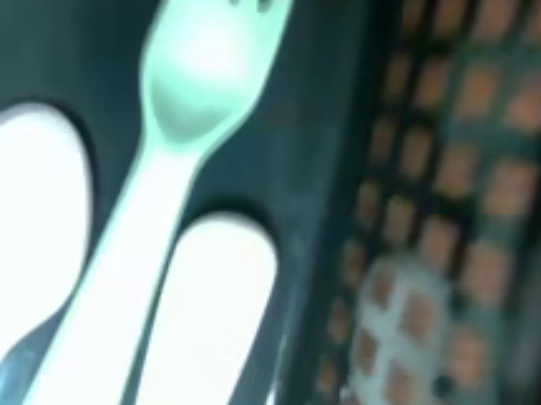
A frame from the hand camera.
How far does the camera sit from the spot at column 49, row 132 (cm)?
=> 16.5cm
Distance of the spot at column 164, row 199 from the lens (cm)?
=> 17.0cm
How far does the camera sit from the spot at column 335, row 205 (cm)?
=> 17.3cm
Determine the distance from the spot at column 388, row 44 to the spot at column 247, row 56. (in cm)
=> 2.6cm
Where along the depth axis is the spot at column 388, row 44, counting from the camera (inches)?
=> 6.4in
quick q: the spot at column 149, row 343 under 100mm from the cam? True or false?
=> False
